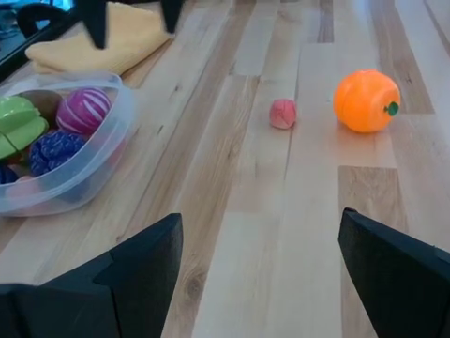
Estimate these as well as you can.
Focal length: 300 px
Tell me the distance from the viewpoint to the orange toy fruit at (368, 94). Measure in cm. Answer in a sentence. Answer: The orange toy fruit at (368, 94) sits about 25.9 cm away.
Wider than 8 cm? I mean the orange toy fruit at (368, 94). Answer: No
